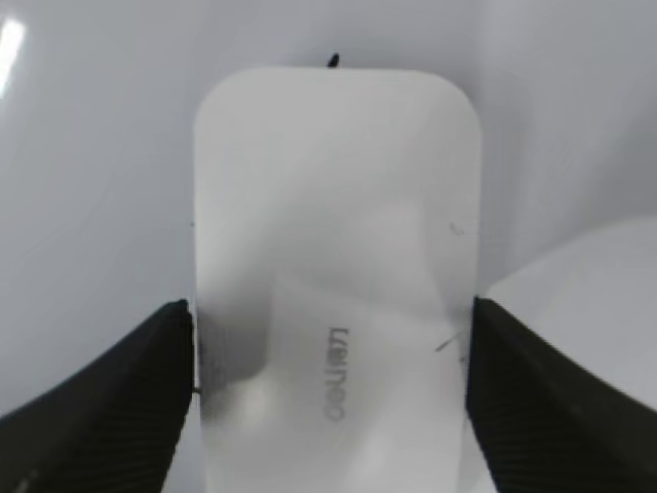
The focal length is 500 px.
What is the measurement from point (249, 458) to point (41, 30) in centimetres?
11.4

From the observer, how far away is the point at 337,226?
0.107 m

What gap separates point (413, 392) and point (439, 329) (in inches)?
0.61

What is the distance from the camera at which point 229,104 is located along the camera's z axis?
0.339 feet

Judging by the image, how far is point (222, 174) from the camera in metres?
0.105

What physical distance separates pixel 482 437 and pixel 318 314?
1.72 inches

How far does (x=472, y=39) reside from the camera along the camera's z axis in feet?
0.414

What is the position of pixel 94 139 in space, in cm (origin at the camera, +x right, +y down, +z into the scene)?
(-6.1, -2.3, 13.1)

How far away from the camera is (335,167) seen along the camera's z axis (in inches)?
4.14

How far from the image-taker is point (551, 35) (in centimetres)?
12.6

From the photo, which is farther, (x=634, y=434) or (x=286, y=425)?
(x=286, y=425)

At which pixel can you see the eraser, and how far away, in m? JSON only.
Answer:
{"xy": [334, 267], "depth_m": 0.108}

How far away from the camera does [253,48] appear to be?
12.6 centimetres

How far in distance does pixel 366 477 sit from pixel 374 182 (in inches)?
2.60

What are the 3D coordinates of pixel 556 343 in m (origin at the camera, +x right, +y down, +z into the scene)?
(0.065, 0.034, 0.147)

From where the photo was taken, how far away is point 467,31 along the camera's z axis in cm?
12.6

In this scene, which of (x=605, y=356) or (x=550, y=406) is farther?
(x=605, y=356)
